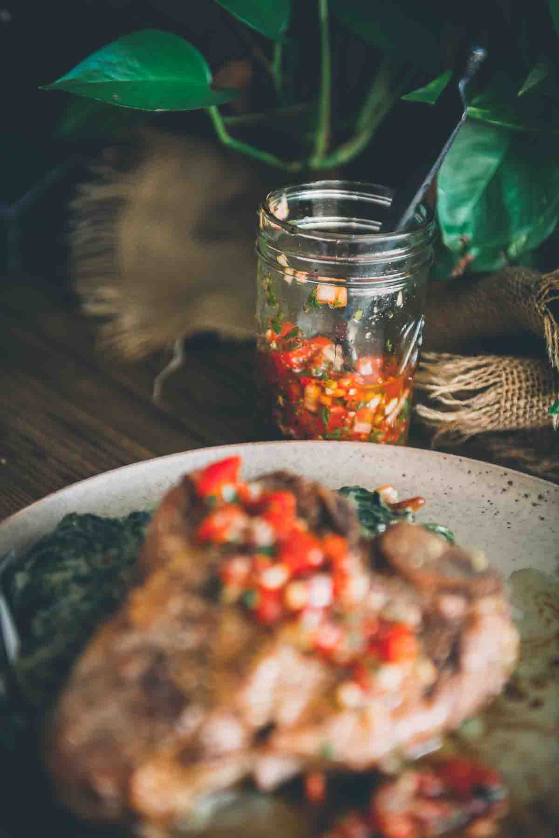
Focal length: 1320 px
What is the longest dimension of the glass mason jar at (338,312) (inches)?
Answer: 4.1 in
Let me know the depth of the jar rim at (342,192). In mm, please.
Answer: 564 mm
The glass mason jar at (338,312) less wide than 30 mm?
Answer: no
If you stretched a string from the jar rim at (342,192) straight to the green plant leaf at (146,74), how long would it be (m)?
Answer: 0.098 m
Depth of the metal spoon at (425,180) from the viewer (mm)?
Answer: 522 mm
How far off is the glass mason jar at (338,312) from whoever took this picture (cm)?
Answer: 53.3 cm
